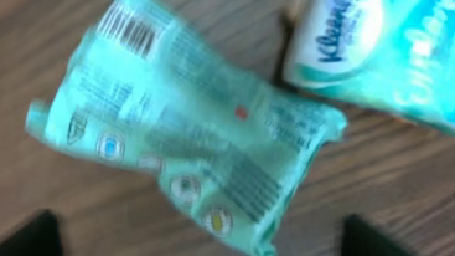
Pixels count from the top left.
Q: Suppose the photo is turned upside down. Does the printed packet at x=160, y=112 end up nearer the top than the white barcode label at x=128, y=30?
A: Yes
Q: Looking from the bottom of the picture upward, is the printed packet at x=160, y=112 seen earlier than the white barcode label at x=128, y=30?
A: Yes
